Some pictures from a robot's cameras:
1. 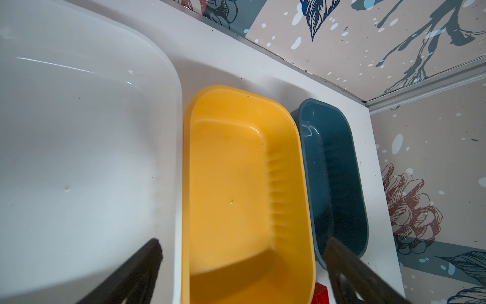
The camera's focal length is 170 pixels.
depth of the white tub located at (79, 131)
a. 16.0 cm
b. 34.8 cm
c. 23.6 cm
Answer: a
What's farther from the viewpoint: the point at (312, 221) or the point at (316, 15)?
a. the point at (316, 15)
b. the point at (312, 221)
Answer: a
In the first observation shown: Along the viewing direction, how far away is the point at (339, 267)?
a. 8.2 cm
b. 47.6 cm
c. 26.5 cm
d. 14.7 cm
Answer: a
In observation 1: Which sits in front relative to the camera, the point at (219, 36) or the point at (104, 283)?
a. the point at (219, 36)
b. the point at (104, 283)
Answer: b
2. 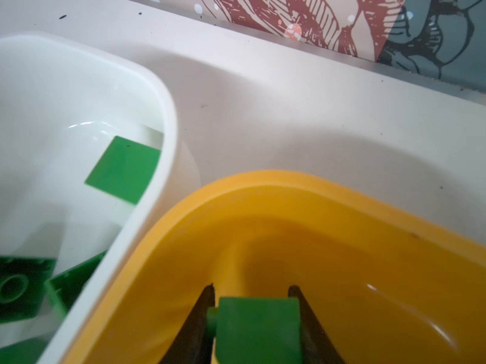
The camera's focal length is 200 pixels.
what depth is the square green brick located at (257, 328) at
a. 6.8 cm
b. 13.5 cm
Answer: a
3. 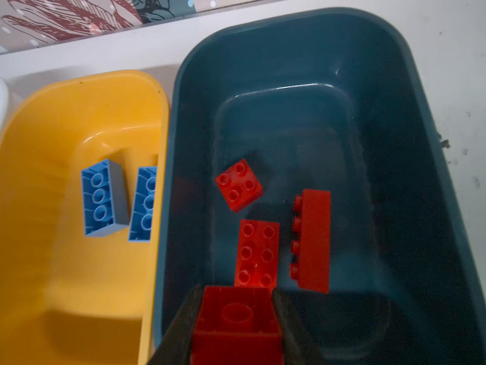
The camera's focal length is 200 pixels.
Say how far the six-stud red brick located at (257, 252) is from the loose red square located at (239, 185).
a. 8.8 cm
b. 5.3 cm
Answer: b
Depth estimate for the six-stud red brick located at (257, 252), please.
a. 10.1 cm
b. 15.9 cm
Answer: b
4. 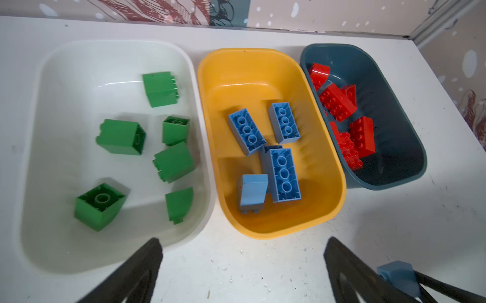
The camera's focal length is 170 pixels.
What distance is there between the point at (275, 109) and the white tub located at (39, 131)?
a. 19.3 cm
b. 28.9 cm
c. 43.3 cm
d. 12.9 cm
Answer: b
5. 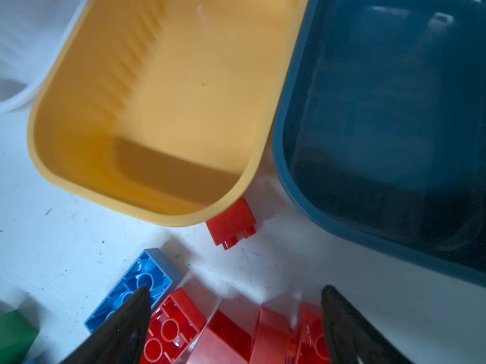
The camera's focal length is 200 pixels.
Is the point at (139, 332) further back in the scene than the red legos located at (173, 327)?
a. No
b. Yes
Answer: a
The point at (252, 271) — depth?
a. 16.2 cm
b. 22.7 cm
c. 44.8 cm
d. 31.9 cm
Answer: a
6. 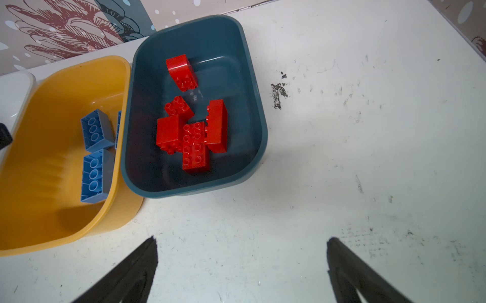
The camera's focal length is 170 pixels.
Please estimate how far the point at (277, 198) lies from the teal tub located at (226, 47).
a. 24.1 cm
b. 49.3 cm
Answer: a
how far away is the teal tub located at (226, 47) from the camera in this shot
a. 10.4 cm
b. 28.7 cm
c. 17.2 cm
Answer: b
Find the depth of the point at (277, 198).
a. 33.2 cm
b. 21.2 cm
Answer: b
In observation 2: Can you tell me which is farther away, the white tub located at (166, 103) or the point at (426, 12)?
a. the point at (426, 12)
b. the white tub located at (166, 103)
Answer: a
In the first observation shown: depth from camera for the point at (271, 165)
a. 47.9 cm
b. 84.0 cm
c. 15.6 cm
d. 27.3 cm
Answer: d
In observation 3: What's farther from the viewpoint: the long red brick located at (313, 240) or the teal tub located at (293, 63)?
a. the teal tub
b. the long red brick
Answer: a
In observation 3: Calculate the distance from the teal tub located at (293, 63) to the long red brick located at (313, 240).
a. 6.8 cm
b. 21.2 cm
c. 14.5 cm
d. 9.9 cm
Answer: c
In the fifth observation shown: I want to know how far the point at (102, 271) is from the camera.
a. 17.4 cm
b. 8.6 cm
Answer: a
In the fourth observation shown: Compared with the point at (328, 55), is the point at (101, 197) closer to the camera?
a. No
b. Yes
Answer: b
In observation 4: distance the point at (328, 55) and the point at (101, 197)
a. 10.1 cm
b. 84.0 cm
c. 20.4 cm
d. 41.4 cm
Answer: d
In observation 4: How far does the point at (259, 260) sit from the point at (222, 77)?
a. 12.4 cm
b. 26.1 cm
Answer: b
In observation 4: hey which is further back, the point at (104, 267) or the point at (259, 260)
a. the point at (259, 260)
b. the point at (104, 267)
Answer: a
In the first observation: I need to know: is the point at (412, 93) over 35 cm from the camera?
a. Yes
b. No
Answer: a
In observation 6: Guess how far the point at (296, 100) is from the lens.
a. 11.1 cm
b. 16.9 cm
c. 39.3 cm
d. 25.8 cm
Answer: d
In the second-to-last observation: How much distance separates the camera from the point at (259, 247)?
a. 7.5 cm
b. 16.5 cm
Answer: b
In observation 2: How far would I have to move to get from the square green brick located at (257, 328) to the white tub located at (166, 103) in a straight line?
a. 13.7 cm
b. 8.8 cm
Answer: b
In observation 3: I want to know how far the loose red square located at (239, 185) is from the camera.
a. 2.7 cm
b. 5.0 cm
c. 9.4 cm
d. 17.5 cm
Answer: d
